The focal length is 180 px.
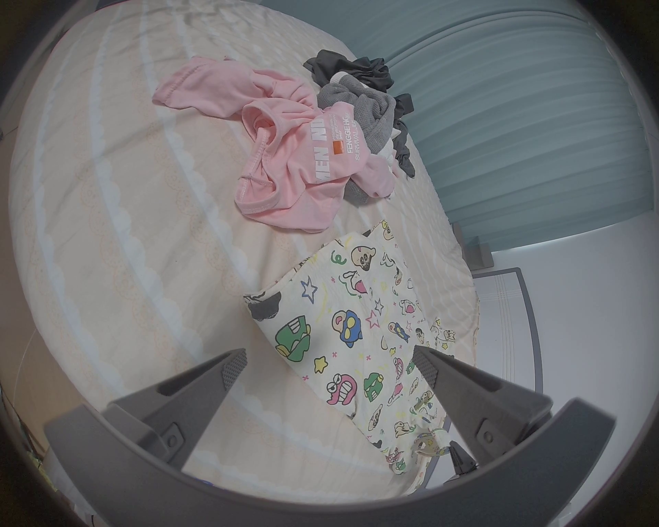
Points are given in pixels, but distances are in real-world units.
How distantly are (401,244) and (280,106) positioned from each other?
36.5cm

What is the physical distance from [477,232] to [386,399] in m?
1.676

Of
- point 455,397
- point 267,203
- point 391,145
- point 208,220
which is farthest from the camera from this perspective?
point 391,145

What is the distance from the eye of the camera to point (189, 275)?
126 millimetres

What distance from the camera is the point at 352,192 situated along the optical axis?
26.5cm

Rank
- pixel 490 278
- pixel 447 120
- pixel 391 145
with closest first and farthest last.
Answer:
1. pixel 391 145
2. pixel 447 120
3. pixel 490 278

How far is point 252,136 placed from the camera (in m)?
0.187

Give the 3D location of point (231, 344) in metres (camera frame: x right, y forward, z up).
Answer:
(-0.085, 0.137, -0.072)

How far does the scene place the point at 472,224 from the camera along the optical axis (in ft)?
4.115

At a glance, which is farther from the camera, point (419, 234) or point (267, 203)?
point (419, 234)

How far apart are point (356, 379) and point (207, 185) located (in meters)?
0.292

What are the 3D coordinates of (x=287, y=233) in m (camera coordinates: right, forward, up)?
(-0.047, 0.203, 0.034)

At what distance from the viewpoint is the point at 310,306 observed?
0.174 meters

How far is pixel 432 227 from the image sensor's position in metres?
0.681

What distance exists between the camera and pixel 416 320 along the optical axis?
0.368m

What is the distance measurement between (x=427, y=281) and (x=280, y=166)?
49.8cm

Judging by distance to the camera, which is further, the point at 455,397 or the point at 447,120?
the point at 447,120

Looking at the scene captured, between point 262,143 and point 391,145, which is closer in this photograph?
point 262,143

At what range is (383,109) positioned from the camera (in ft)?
0.775

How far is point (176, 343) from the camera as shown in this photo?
106 millimetres

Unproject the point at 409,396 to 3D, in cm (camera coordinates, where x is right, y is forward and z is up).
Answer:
(18.2, 31.9, -29.9)

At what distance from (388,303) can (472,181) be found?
4.604ft

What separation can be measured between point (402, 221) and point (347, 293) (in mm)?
300
